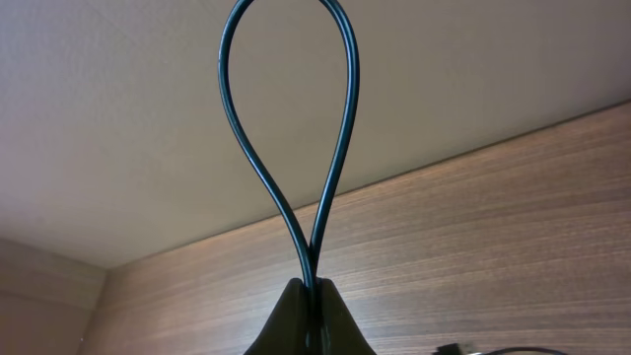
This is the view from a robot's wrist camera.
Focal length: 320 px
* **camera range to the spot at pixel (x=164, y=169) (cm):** 52
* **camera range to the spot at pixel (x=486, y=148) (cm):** 45
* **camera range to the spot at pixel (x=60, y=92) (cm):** 39
